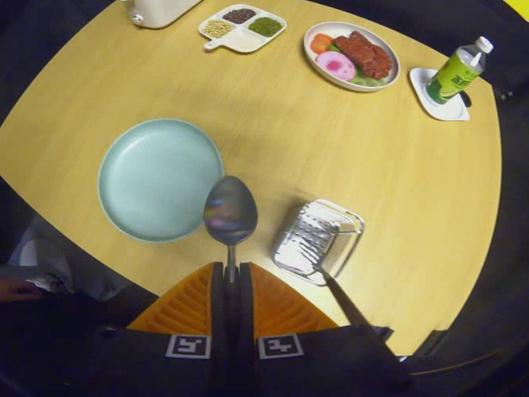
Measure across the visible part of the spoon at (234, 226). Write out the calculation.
True size ≈ 3.2 cm
Edges: (211, 237), (257, 217)
Size in pixels = sqrt((257 - 211)^2 + (237 - 217)^2) = 50 px
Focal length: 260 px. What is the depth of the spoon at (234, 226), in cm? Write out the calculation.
Depth = focal length * true size / size in pixels = 260 * 3.2 / 50 = 16.6 cm
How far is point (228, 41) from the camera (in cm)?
47.8
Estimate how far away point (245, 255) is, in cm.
35.0
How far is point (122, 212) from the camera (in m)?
0.38
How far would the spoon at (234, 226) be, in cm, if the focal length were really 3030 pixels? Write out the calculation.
Depth = focal length * true size / size in pixels = 3030 * 3.2 / 50 = 193.9 cm
